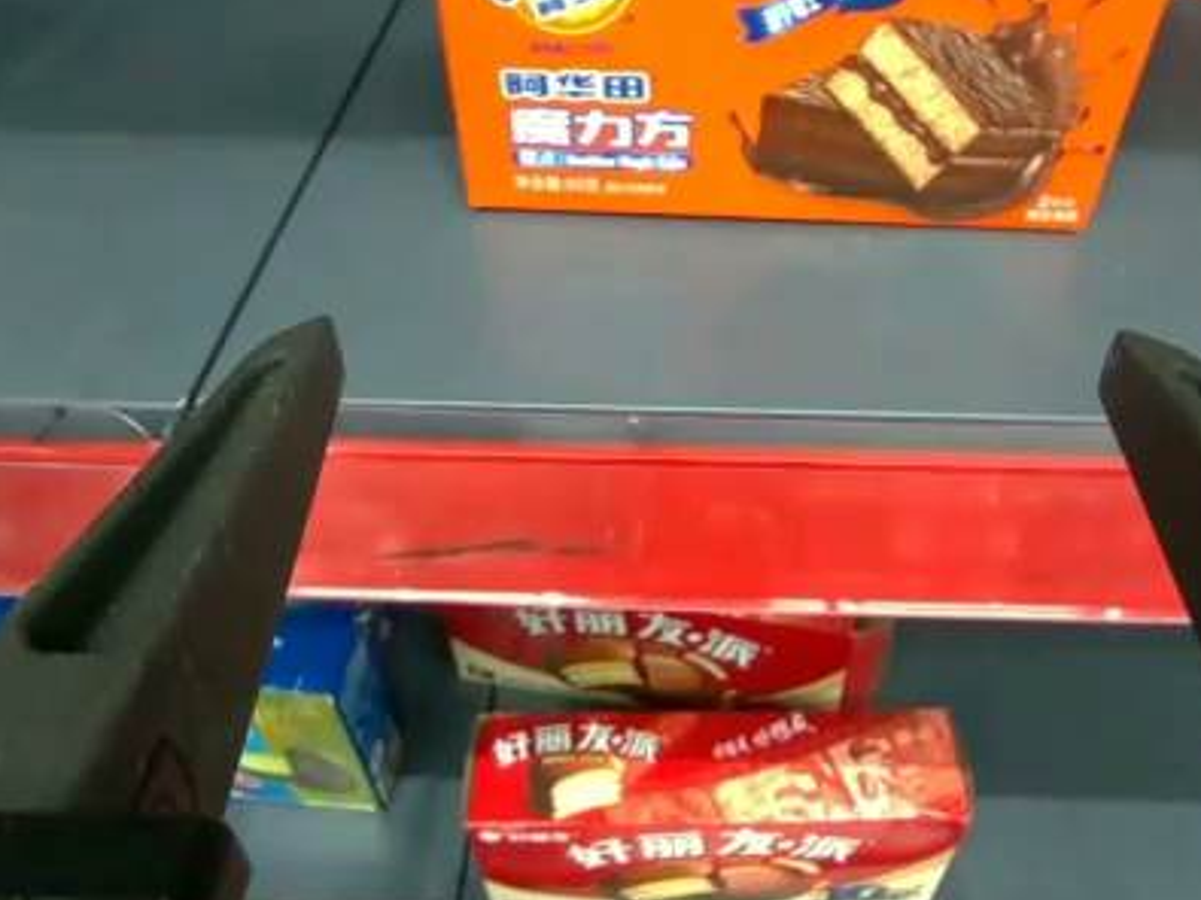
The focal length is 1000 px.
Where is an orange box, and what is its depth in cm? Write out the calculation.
Pixel: (801, 22)
Endpoints: (448, 34), (1153, 34)
Apparent size = 1153 − 448 = 705 px
Actual size ≈ 17.6 cm
Distance from the camera = focal length × actual size ÷ apparent size = 1000 × 17.6 ÷ 705 = 25.0 cm
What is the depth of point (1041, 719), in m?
0.60
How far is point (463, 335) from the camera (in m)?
0.25
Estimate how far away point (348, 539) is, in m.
0.23
